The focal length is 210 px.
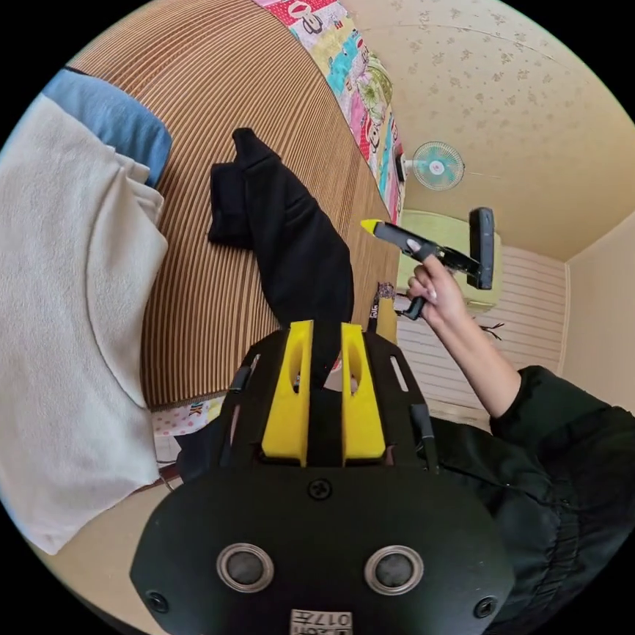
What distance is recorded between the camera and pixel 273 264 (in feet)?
1.101

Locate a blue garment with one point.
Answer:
[114,120]

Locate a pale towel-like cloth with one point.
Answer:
(55, 321)

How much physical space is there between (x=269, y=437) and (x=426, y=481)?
5.3 cm

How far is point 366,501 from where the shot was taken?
3.9 centimetres

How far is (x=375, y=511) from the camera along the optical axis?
0.037 metres

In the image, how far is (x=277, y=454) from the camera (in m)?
0.059

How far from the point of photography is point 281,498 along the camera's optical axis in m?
0.041

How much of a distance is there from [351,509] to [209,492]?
0.040 metres

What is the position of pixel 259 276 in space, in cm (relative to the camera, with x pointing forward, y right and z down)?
(35.9, -10.5, -7.4)

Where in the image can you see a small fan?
(434, 166)

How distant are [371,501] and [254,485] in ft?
0.105

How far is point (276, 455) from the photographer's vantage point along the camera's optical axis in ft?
0.192

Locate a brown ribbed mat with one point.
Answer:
(216, 101)

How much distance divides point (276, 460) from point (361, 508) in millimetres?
32

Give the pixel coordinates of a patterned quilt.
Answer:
(341, 50)

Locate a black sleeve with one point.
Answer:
(561, 438)

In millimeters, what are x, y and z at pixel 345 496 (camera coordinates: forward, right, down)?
(41, 7, 47)

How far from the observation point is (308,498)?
0.135 ft

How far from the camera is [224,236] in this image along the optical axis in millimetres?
274
